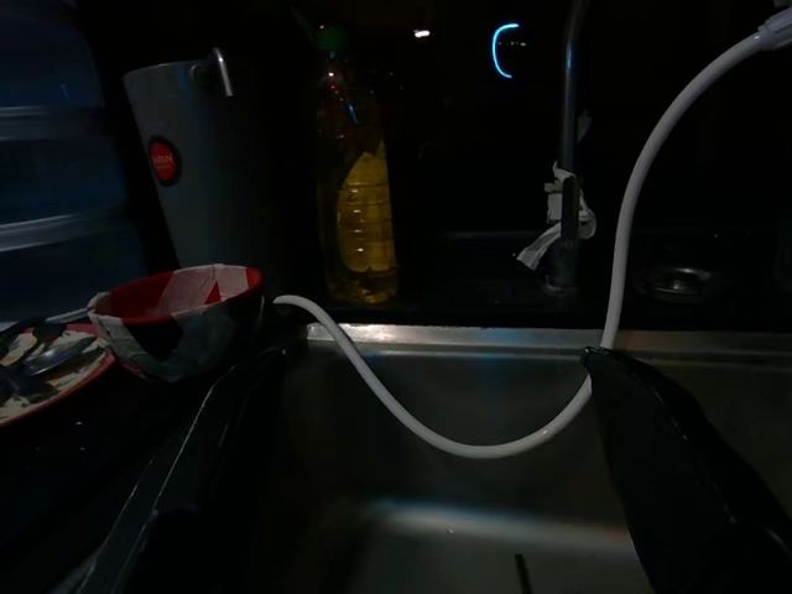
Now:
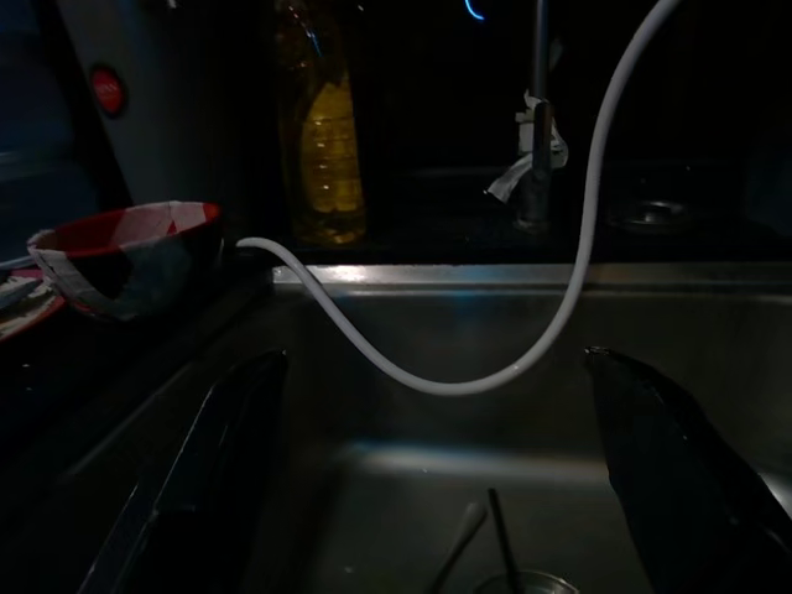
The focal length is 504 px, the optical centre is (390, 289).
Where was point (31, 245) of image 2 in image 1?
[90, 310]
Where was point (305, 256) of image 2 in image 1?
[338, 315]
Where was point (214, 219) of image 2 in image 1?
[257, 286]
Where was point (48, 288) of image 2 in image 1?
[100, 345]
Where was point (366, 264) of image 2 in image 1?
[398, 324]
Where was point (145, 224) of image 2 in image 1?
[191, 285]
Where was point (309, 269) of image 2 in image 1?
[342, 327]
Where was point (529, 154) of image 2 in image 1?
[557, 223]
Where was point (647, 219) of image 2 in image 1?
[675, 287]
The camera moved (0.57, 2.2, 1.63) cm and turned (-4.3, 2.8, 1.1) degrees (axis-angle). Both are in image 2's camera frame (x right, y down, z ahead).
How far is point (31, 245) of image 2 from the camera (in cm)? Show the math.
Same point in image 1: (90, 310)
Lens distortion: small
Corrected for the turn = (90, 310) rotated by (4.3, -2.8, -1.1) degrees = (56, 278)
Shift in y = 278 - 245 = 33 px
Pixels from centre = 278 - 289 = -11 px
Depth = (focal length · move down - pixels from centre · move ahead) / shift = (504 · 2.2 - (-11) · 1.63) / 33 = (1108.8 - (-17.93)) / 33 = 1126.73 / 33 = 34.1 cm
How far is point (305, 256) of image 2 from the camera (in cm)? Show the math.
Same point in image 1: (338, 315)
Lens distortion: small
Corrected for the turn = (338, 315) rotated by (4.3, -2.8, -1.1) degrees = (313, 278)
Shift in y = 278 - 256 = 22 px
Pixels from centre = 278 - 289 = -11 px
Depth = (focal length · move down - pixels from centre · move ahead) / shift = (504 · 2.2 - (-11) · 1.63) / 22 = (1108.8 - (-17.93)) / 22 = 1126.73 / 22 = 51.2 cm
